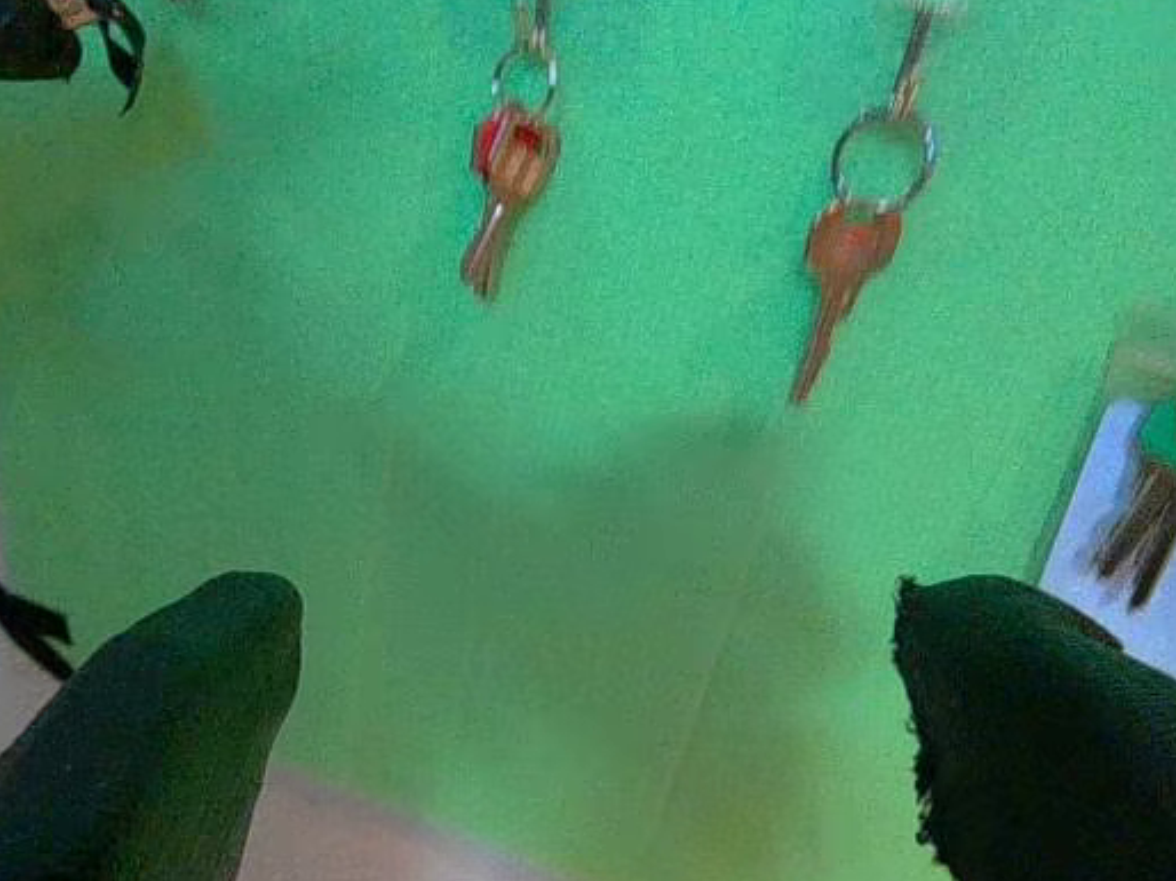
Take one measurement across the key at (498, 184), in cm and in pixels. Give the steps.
Real span ≈ 4.2 cm
Endpoints: (462, 263), (531, 116)
Apparent span = √((531 − 462)² + (263 − 116)²) = 162 px
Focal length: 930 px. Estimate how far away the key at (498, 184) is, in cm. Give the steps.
Depth = focal length × real span ÷ apparent span = 930 × 4.2 ÷ 162 = 24.1 cm
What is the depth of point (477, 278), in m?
0.259
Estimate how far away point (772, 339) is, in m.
0.241
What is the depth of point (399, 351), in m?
0.278
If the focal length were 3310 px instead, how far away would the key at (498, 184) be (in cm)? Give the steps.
Depth = focal length × real span ÷ apparent span = 3310 × 4.2 ÷ 162 = 85.8 cm
